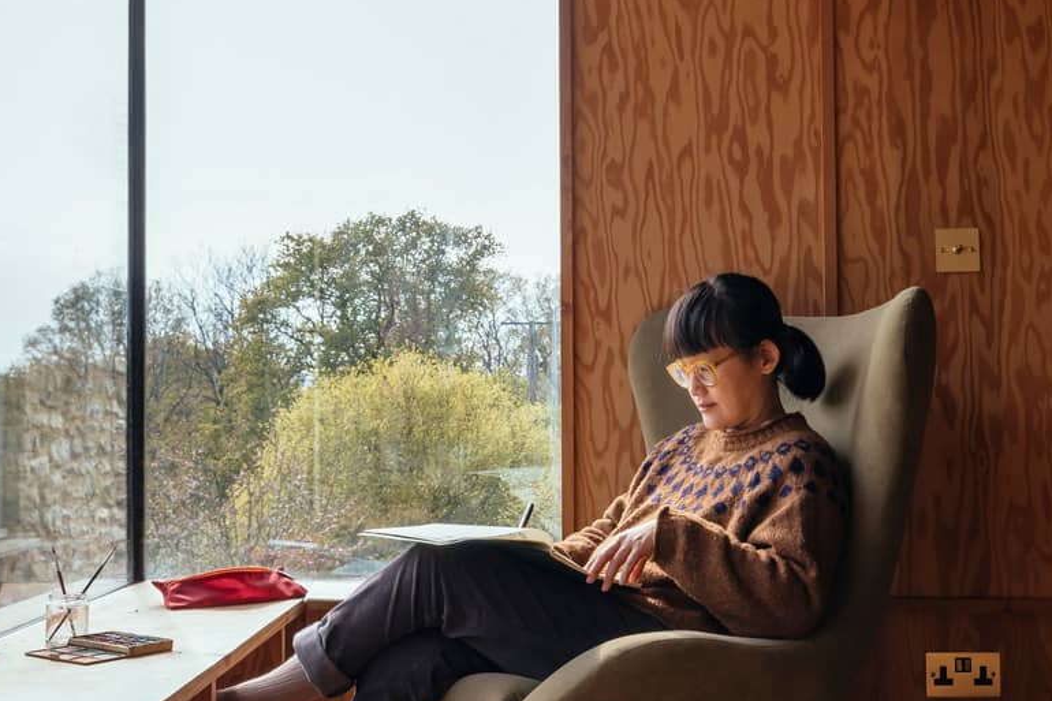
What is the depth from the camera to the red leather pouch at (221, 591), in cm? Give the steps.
Opposite edges: (161, 602), (303, 585)
Physical size across the view ≈ 28.4 cm
Size in pixels = √((303 − 161)² + (602 − 585)²) = 143 px
Focal length ≈ 1620 px
Distance from the camera = focal length × physical size ÷ size in pixels = 1620 × 28.4 ÷ 143 = 321.7 cm
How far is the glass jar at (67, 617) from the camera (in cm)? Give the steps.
Opposite edges: (65, 594), (65, 643)
Physical size across the view ≈ 8.0 cm
Size in pixels = 643 − 594 = 49 px
Distance from the camera = focal length × physical size ÷ size in pixels = 1620 × 8.0 ÷ 49 = 264.5 cm
